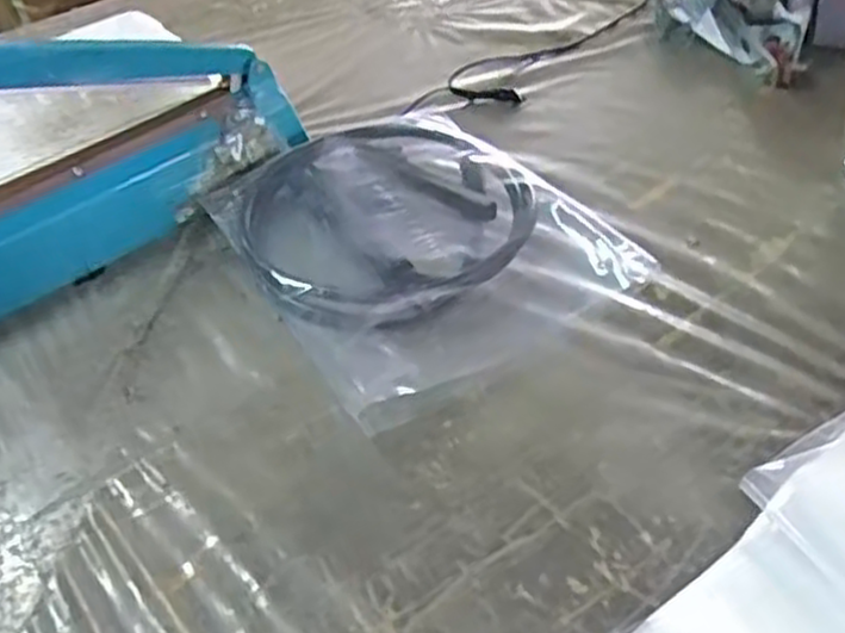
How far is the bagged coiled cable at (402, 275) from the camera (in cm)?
70.8
